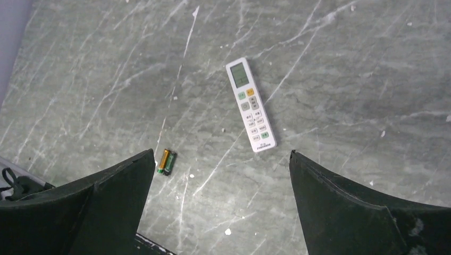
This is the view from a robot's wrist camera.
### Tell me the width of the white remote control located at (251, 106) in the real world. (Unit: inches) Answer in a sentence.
The breadth of the white remote control located at (251, 106) is about 1.4in.

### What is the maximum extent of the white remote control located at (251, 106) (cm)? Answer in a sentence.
Based on the photo, the length of the white remote control located at (251, 106) is estimated at 14.9cm.

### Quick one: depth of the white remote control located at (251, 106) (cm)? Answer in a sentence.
The white remote control located at (251, 106) is at a depth of 34.8cm.

